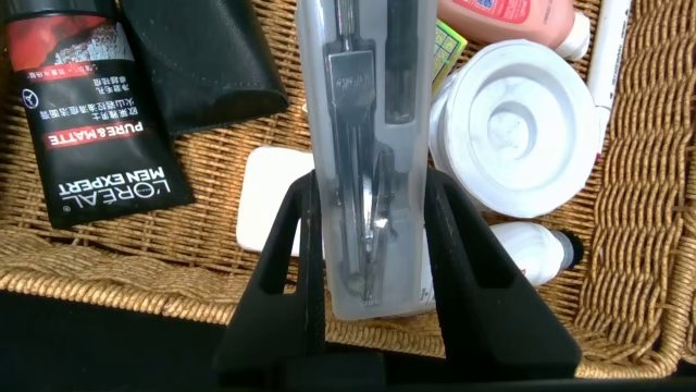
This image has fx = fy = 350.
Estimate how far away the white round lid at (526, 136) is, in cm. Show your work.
Actual size ≈ 10.5 cm
Edges: (461, 71), (580, 190)
Size in pixels = √((580 - 461)² + (190 - 71)²) = 168 px
Depth = focal length × actual size / size in pixels = 350 × 10.5 / 168 = 21.9 cm
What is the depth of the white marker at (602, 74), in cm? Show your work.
Actual size ≈ 1.8 cm
Edges: (590, 72), (618, 77)
Size in pixels = √((618 - 590)² + (77 - 72)²) = 28 px
Depth = focal length × actual size / size in pixels = 350 × 1.8 / 28 = 22.5 cm
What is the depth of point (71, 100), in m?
0.17
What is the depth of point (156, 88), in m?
0.19
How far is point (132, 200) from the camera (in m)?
0.20
